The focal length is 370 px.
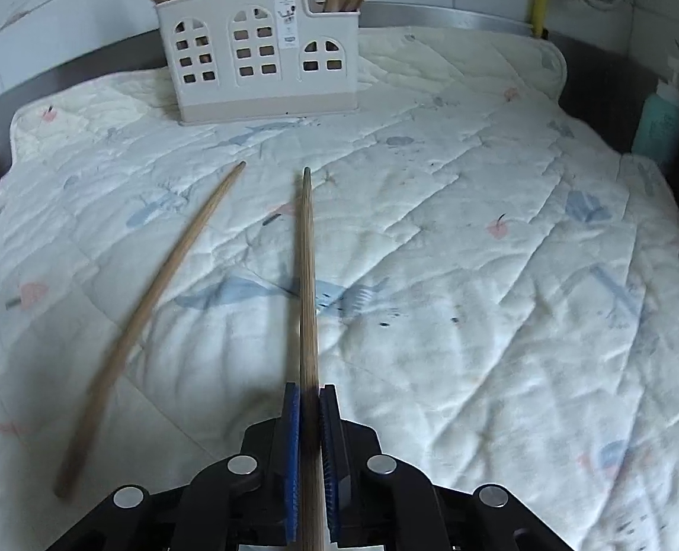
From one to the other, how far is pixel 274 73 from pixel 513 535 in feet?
1.196

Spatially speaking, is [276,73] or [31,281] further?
[276,73]

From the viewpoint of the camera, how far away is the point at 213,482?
0.065m

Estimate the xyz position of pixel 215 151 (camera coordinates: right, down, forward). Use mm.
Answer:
(-102, -107, 284)

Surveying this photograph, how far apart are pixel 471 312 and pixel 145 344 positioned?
14.9cm

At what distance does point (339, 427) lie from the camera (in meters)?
0.092

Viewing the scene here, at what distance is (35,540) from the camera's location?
0.075m

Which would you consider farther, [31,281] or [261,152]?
[261,152]

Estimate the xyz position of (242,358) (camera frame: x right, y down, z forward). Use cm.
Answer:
(-4.0, 3.4, 14.2)

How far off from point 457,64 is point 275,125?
0.819 feet

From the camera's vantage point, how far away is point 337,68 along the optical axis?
309 mm

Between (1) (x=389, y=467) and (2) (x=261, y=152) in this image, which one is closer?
(1) (x=389, y=467)

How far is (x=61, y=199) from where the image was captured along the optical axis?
0.824 ft

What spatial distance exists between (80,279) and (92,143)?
0.271 meters

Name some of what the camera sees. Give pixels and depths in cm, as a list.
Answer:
- quilted mat [484,257]: 18.4 cm
- white house-shaped utensil holder [268,58]: 29.5 cm

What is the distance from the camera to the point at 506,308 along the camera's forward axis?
0.160 meters

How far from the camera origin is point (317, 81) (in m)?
0.315

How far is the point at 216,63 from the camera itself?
0.970 ft
